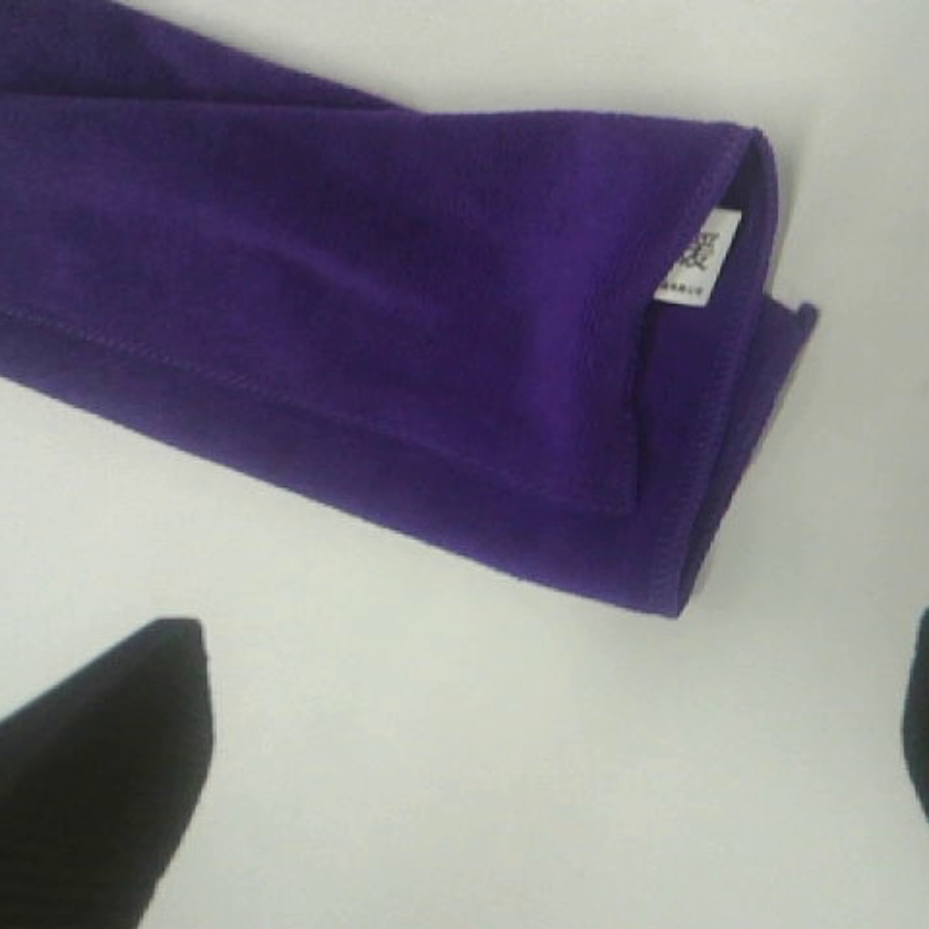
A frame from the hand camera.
Should the hand be moved left or right to match up with the whole towel seen at <384, 308>? Answer in a sentence.
Pretty sure it's left.
Is the tag within 2.4 centimeters of the gripper's line of approach?
Nope
As viewed from the wrist camera, by how much is the whole towel seen at <384, 308> above or below the gripper's line? Use cm. Tell me briefly.
1.6 centimeters up.
